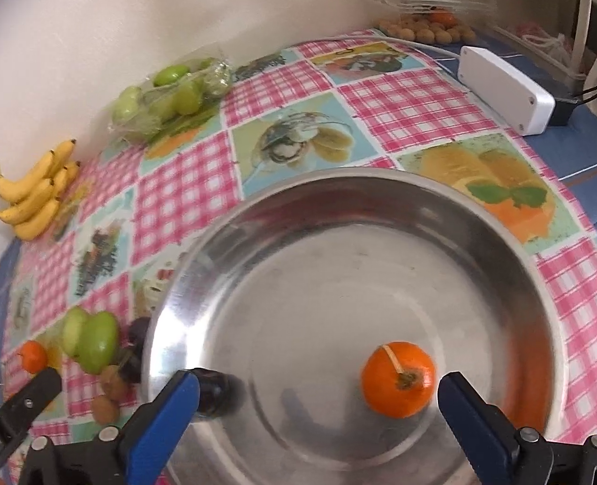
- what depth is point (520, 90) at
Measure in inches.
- 6.9 in
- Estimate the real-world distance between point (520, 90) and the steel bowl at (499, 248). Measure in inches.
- 6.9 in
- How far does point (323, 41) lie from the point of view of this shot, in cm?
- 37.8 cm
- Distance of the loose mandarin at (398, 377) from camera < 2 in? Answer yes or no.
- No
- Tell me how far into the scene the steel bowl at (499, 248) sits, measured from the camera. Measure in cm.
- 13.0 cm
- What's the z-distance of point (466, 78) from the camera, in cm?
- 24.3 cm
